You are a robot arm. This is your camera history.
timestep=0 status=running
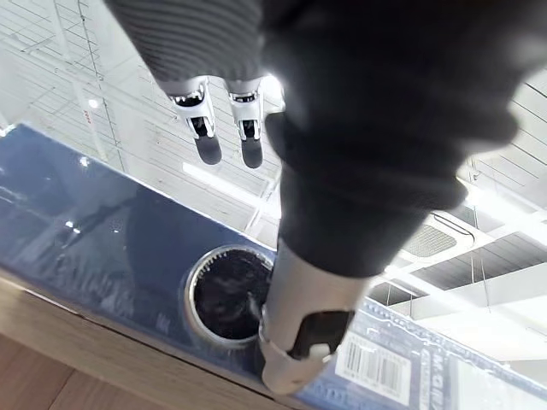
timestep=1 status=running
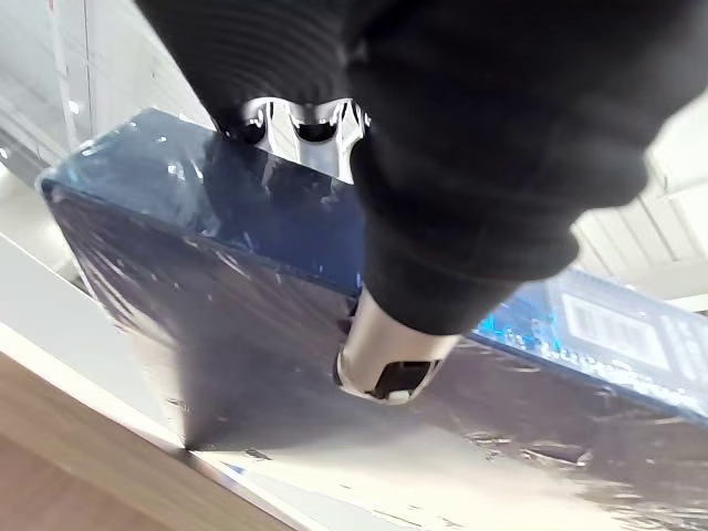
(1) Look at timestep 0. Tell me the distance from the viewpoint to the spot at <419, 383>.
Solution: 10.5 centimeters
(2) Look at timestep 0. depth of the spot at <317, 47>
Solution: 3.9 centimeters
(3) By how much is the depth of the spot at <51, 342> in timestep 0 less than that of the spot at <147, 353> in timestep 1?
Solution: 5.4 centimeters
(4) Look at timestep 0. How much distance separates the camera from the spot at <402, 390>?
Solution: 10.1 centimeters
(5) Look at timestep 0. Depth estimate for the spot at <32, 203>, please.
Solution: 8.1 centimeters
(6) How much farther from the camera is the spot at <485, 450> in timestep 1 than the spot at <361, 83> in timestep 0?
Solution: 9.9 centimeters
